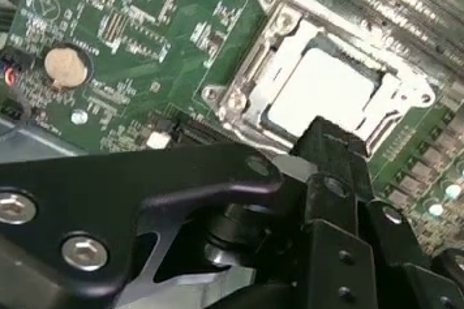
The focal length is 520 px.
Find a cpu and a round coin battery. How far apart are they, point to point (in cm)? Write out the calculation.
Cpu: at (318, 85), depth ≈ 25.5 cm
Round coin battery: at (67, 64), depth ≈ 25.2 cm
Difference in the image plane ≈ 12.4 cm
Depth difference = 25.5 - 25.2 = 0.3 cm
Distance = sqrt(difference in the image plane^2 + depth difference^2) = sqrt(12.4^2 + 0.3^2) = 12.4 cm
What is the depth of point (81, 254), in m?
0.071
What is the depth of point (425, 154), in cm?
27.9
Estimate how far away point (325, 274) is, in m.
0.087
